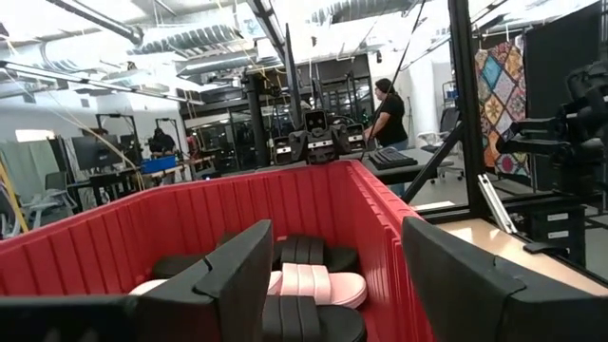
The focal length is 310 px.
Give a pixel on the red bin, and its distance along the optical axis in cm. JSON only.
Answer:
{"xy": [95, 248], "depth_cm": 45.2}

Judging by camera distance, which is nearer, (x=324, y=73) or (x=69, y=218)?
(x=69, y=218)

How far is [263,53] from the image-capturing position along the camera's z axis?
17.704ft

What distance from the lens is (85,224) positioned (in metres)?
0.44

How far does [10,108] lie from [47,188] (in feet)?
4.42

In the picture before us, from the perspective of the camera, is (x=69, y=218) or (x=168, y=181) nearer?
(x=69, y=218)

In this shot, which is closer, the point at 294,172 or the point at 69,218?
the point at 69,218

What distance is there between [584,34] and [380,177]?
3.00 meters

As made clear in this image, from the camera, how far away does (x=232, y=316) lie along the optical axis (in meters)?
0.07

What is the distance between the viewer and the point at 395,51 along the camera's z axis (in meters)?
5.66

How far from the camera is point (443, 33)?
17.163ft

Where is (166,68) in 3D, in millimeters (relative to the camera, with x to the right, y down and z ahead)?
(-2524, -1903, 5521)

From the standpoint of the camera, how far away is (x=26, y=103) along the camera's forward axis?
486.9cm

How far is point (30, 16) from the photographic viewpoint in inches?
145.13

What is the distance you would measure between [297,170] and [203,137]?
5.83 meters

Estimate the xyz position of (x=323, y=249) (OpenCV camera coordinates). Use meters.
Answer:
(0.031, 0.137, 0.563)

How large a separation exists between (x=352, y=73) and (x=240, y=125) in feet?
7.75

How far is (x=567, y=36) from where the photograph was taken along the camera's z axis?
2.92 meters
